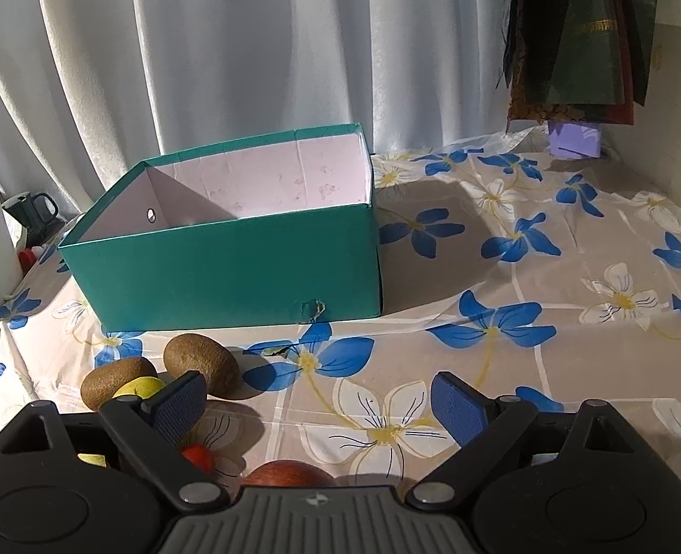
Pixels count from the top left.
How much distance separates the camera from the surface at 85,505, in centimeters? about 4.4 cm
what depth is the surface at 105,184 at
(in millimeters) about 588 mm
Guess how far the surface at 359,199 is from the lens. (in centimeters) about 49.6 cm
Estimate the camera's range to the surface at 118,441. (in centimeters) about 6.7 cm
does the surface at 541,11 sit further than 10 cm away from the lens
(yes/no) yes
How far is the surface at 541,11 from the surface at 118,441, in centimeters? about 46.9 cm
